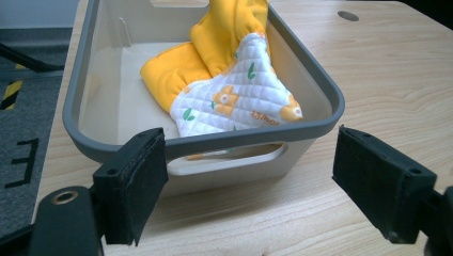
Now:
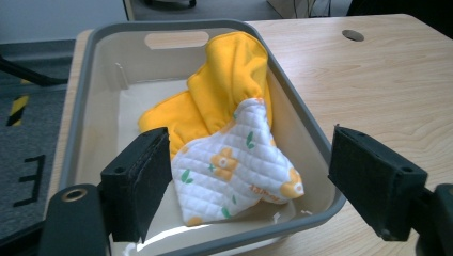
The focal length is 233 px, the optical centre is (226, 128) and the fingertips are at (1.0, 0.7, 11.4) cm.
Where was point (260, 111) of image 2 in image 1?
[261, 44]
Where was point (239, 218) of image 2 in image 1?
[239, 154]
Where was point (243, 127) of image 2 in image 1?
[244, 62]
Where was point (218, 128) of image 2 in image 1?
[220, 71]
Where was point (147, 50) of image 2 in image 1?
[151, 8]
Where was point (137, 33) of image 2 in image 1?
out of view
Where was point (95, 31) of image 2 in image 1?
out of view
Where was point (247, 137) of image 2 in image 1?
[248, 69]
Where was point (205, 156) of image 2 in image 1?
[207, 95]
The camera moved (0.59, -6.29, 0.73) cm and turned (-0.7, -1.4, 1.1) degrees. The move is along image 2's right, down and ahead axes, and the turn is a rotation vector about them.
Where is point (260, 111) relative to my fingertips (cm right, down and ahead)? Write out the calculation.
Same point in image 1: (261, 44)
Lens distortion: small
Corrected for the turn = (261, 44) rotated by (0.7, 1.4, -1.1) degrees = (265, 40)
Shift in y = 40 - 111 = -71 px
Pixels from centre = 40 - 128 = -88 px
Depth = (focal length · move down - pixels from centre · move ahead) / shift = (233 · (-6.29) - (-88) · 0.73) / (-71) = (-1465.57 - (-64.24)) / (-71) = -1401.33 / (-71) = 19.7 cm
Right of the camera = (x - centre x) · depth / focal length = (260 - 226) · 19.7 / 233 = 2.9 cm
Down from the camera = (y - centre y) · depth / focal length = (111 - 128) · 19.7 / 233 = -1.4 cm
Offset = (right, down, depth) - fingertips = (2.9, -1.4, 19.7) - (1.0, 0.7, 11.4) = (1.9, -2.1, 8.3) cm
Would closing now pinch that exact spot? no
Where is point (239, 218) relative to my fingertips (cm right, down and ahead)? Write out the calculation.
Same point in image 1: (239, 154)
Lens distortion: small
Corrected for the turn = (239, 154) rotated by (0.7, 1.4, -1.1) degrees = (245, 151)
Shift in y = 151 - 218 = -67 px
Pixels from centre = 151 - 128 = 23 px
Depth = (focal length · move down - pixels from centre · move ahead) / shift = (233 · (-6.29) - 23 · 0.73) / (-67) = (-1465.57 - 16.79) / (-67) = -1482.36 / (-67) = 22.1 cm
Right of the camera = (x - centre x) · depth / focal length = (239 - 226) · 22.1 / 233 = 1.2 cm
Down from the camera = (y - centre y) · depth / focal length = (218 - 128) · 22.1 / 233 = 8.5 cm
Offset = (right, down, depth) - fingertips = (1.2, 8.5, 22.1) - (1.0, 0.7, 11.4) = (0.2, 7.8, 10.7) cm
Would closing now pinch that exact spot? no
